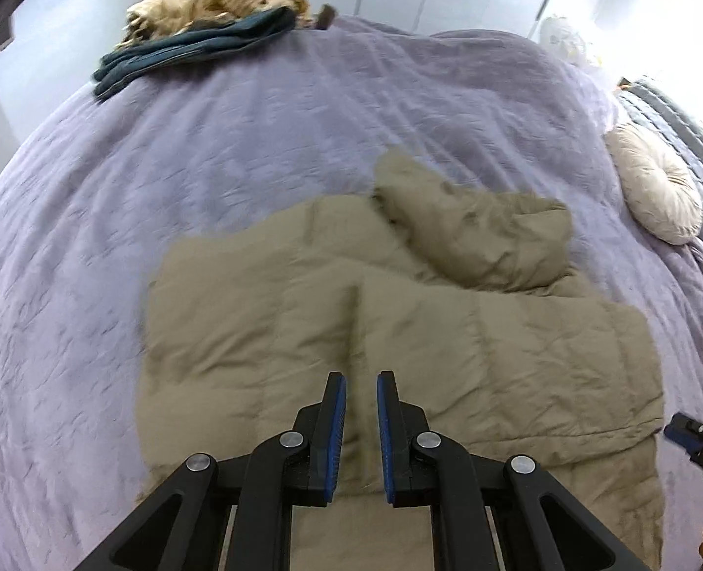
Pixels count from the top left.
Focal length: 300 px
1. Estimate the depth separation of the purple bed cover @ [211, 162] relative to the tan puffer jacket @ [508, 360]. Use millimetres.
103 mm
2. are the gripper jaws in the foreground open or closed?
Slightly open
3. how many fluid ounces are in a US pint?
There are 16 US fluid ounces in a US pint.
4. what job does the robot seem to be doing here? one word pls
Folding
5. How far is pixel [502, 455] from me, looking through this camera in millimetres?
167 mm
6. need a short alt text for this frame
Gripper over a khaki garment on a bed
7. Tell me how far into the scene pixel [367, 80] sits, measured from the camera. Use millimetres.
475 mm
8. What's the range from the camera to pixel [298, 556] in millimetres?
127 mm
